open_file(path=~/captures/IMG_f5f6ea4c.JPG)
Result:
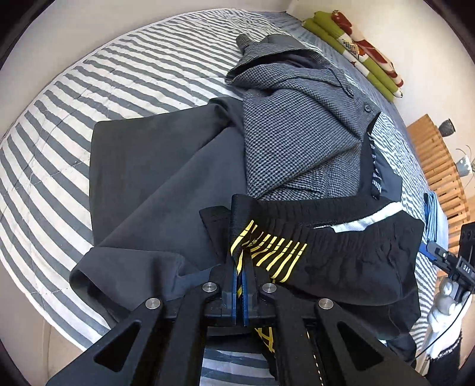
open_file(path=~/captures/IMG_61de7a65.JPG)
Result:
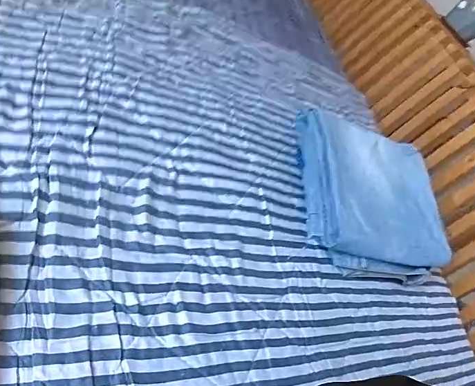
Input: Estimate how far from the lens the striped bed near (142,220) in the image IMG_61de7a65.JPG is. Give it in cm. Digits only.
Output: 42.6
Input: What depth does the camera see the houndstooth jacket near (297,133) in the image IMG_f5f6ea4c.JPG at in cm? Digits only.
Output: 14.6
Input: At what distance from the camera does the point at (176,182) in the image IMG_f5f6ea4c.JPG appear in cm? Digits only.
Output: 12.4
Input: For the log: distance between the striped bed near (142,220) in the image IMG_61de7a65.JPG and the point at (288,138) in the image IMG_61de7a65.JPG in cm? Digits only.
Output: 32.8
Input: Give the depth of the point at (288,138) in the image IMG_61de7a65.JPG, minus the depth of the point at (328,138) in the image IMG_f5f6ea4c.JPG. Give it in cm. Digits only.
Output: 52.9
